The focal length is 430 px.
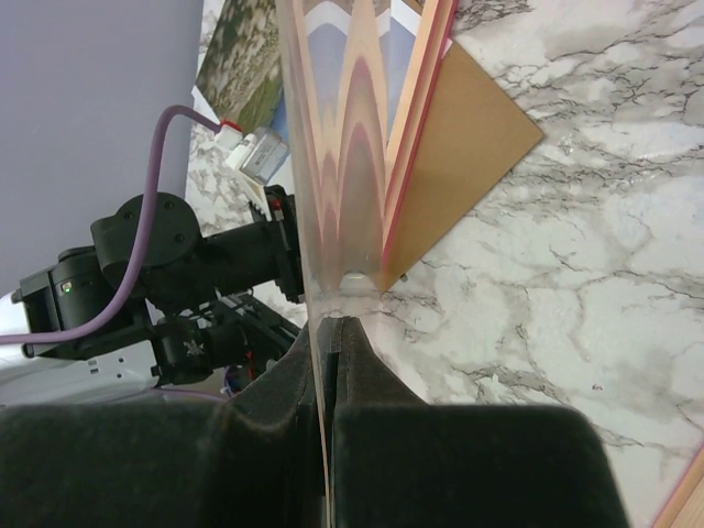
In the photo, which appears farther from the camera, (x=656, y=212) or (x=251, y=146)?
(x=251, y=146)

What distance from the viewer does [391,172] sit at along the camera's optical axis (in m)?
0.436

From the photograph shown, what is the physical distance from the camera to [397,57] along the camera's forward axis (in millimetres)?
426

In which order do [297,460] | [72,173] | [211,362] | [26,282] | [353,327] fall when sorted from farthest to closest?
1. [72,173]
2. [211,362]
3. [26,282]
4. [353,327]
5. [297,460]

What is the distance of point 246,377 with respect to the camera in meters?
0.659

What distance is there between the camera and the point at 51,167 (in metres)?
0.656

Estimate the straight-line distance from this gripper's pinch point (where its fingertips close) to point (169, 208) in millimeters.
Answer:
206

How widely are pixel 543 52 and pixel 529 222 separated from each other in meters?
0.135

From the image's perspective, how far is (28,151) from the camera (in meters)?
0.629

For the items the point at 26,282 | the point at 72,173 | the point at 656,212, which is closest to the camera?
the point at 656,212

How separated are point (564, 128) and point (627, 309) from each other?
0.475ft

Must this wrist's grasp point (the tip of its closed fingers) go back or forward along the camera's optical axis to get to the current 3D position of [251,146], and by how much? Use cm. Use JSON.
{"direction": "forward", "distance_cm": 19.8}

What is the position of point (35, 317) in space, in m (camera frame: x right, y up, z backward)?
(-0.246, -0.039, -0.329)

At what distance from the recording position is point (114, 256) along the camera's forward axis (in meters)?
0.285

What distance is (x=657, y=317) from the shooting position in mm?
300

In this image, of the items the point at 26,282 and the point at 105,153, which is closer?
the point at 26,282

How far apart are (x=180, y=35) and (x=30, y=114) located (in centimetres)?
26.6

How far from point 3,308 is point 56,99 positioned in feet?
1.459

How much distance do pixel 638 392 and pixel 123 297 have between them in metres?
0.375

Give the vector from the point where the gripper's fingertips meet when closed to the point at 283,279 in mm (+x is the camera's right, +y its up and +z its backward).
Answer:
(-58, 8, -238)

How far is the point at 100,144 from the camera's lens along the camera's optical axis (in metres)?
0.692

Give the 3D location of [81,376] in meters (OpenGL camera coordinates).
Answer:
(-0.306, -0.124, -0.479)

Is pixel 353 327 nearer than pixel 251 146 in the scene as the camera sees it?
Yes

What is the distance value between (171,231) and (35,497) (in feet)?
0.957

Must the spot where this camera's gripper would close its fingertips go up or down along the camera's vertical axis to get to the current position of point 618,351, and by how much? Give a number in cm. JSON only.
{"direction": "down", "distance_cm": 4.3}

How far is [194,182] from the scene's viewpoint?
29.08 inches

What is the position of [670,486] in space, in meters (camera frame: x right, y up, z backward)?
(0.223, -0.156, -0.302)
